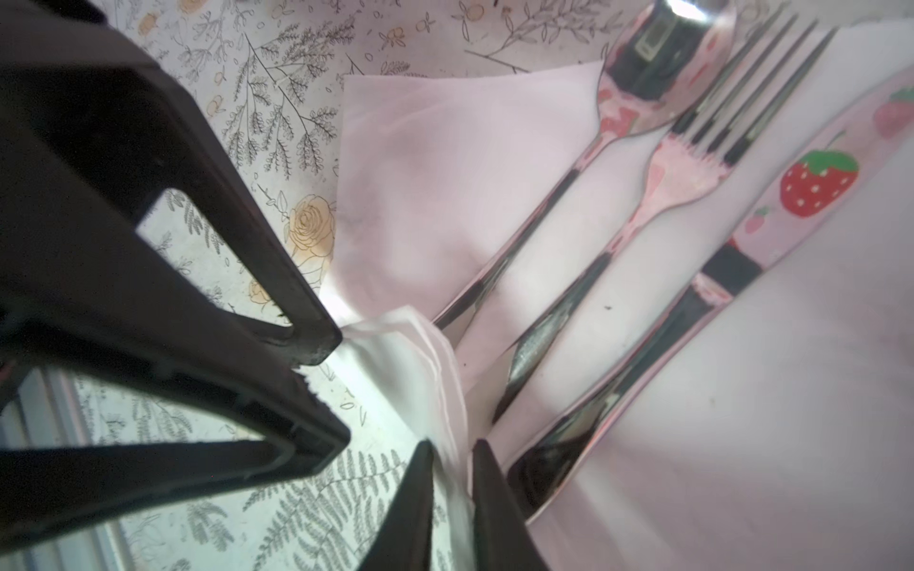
**Question:** From the camera's view, which way would the fork at pixel (687, 169) have to be slid to move it away from the gripper, right or left?
[a] right
[b] left
**Answer:** [a]

**Question:** When the napkin at pixel (753, 465) is dragged toward the photo's centre, which side of it leads, left or right?
[a] right
[b] left
**Answer:** [b]

